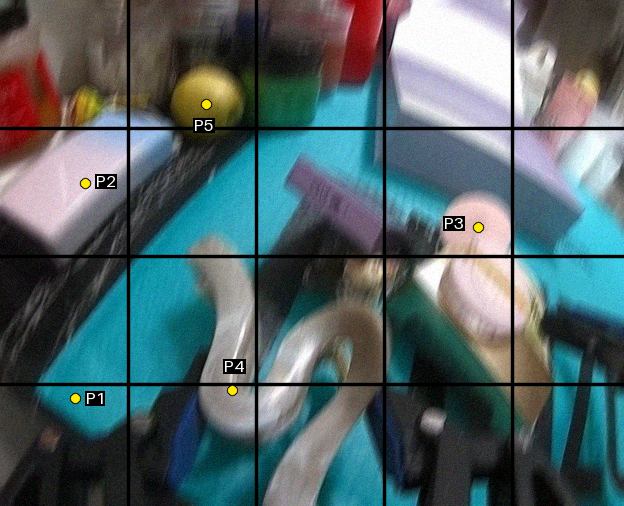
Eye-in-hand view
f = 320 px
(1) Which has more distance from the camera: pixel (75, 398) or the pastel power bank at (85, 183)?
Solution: the pastel power bank at (85, 183)
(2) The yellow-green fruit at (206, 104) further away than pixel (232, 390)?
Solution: yes
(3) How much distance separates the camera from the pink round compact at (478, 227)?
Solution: around 7.3 inches
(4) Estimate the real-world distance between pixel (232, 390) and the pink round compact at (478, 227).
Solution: around 6.8 inches
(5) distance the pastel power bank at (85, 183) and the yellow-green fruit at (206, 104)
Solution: around 4.2 inches
